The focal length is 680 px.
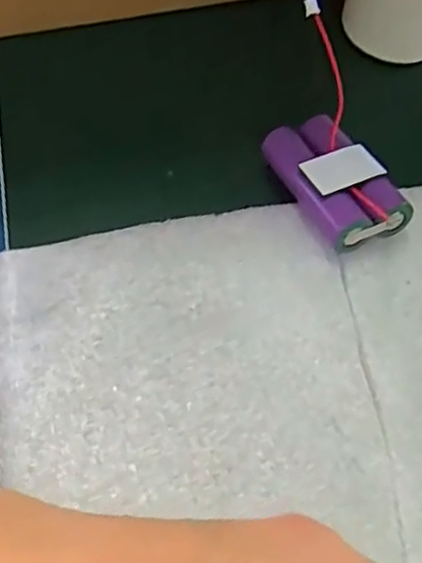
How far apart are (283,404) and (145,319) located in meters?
0.063

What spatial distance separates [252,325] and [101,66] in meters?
0.172

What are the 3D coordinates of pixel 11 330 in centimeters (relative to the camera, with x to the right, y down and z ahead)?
(-7.9, 1.9, 26.8)

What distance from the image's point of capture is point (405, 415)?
248 mm

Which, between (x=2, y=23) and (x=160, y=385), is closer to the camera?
(x=160, y=385)

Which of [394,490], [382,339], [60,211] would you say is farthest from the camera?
[60,211]

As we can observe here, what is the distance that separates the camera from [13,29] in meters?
0.343

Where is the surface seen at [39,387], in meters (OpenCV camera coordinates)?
(-0.064, 0.040, 0.254)

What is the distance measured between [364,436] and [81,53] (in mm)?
240

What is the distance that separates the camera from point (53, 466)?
238 millimetres

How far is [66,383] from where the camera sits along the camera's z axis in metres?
0.254

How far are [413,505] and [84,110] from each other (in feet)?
0.791

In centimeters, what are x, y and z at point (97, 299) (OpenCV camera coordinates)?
(-4.5, 0.7, 27.2)

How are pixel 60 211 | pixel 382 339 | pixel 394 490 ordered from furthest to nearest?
pixel 60 211
pixel 382 339
pixel 394 490

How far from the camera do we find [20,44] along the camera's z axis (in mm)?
352

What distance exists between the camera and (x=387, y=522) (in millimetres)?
233

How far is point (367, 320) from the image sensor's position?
0.872 ft

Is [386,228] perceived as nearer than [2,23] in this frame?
Yes

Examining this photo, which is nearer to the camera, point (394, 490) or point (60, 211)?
point (394, 490)

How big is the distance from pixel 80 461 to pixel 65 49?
0.219m

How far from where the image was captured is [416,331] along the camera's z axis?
265mm

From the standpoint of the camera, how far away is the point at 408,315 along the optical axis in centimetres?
26.8

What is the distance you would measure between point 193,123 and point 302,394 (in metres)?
0.166
